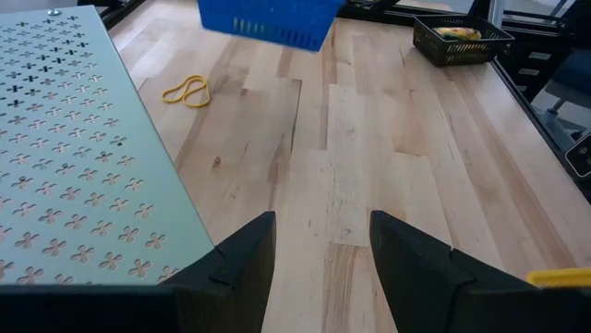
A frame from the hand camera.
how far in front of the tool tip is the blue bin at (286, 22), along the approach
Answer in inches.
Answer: 10.1 inches
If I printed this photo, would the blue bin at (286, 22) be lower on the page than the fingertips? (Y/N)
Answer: N
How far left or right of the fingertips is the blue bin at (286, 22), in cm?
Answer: left: 2.3 centimeters
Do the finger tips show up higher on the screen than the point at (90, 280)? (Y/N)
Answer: Y
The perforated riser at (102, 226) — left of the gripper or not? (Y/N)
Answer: Y
